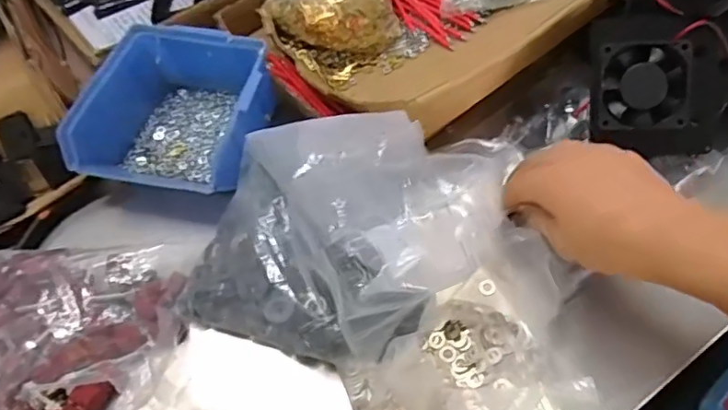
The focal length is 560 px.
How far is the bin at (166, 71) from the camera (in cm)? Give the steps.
Endpoints: (63, 118), (272, 117)
Real size ≈ 16.7 cm
Size in the image = sqrt((272 - 63)^2 + (118 - 117)^2) = 209 px
Distance = focal length * real size / size in the image = 560 * 16.7 / 209 = 44.7 cm
